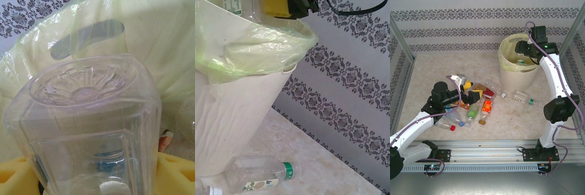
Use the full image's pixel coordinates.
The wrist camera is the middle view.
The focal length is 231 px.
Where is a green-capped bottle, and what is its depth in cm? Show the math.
Location: (260, 174)
Edges: (260, 156), (264, 189)
Apparent span = √((264 − 260)² + (189 − 156)²) = 33 px
True span ≈ 6.5 cm
Distance = focal length × true span / apparent span = 231 × 6.5 / 33 = 45.5 cm
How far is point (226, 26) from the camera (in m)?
0.255
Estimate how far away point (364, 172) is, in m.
0.746
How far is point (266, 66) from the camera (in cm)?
29.8
